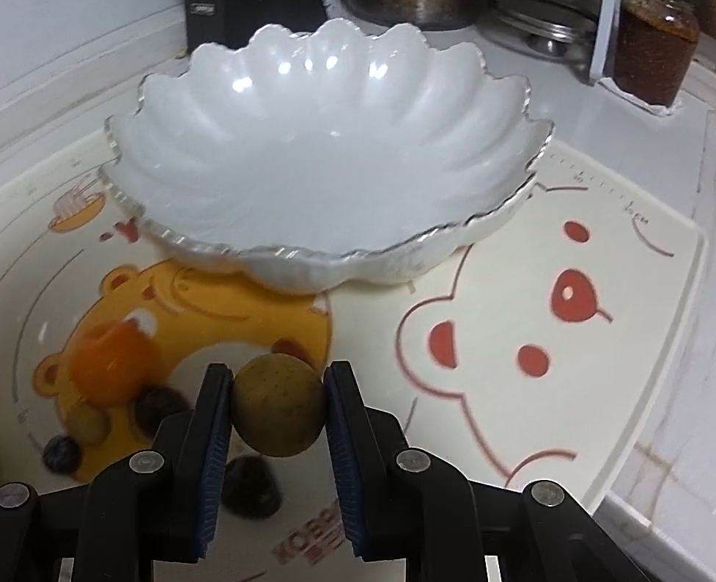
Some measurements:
**Next, the distance between the surface at <251, 198> and the surface at <563, 248>. (in centimeters) Just the number.**
21.3

**Next, the distance between the surface at <212, 108> and the surface at <198, 62>. (in centimeters) Just the number.**
4.3

**Next, the distance between the surface at <390, 395> and the surface at <188, 40>. (in centimeters) Just the number.**
47.4

**How far does the camera sit from the surface at <390, 395>? (in centimeters) Just the number.**
21.9

**Depth ordering question: the surface at <198, 62> in front of the surface at <188, 40> relative to the camera? (Y/N)**
Y

